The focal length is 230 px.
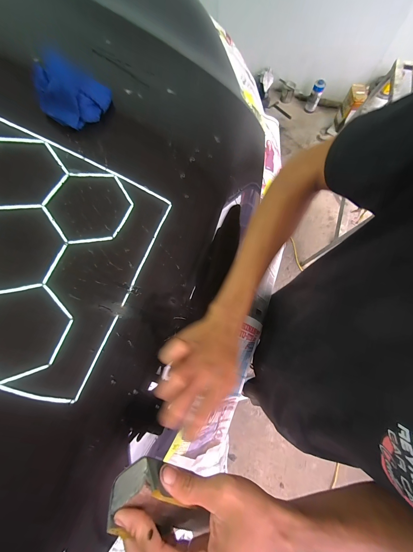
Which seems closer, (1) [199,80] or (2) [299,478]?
(1) [199,80]

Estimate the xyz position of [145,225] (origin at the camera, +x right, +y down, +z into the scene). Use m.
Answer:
(-0.345, -0.286, 1.275)

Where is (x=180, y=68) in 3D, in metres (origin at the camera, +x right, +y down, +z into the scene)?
(-0.054, -0.426, 0.466)

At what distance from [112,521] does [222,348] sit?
180mm

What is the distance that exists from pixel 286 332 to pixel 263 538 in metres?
0.258

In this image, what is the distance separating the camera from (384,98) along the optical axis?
5.149 ft

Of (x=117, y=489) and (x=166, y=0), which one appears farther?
(x=166, y=0)

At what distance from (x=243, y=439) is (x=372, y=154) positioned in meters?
1.500

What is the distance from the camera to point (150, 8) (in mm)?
521

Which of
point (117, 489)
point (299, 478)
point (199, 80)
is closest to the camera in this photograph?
point (117, 489)

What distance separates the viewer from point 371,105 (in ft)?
4.972

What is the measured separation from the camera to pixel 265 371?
0.497m

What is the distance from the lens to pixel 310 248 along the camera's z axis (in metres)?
1.659

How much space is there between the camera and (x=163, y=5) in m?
0.517

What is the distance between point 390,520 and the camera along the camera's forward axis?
0.835 feet

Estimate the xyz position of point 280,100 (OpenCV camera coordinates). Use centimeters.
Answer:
(65.6, -155.8, 201.0)

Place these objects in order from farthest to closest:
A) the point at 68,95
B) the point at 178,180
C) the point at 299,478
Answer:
the point at 299,478 → the point at 178,180 → the point at 68,95

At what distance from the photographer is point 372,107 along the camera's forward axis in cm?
153.3

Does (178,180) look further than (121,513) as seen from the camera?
Yes

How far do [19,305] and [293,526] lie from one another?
1.397 m

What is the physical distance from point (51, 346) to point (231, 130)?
130.2 centimetres

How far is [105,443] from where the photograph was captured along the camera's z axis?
46.5 cm
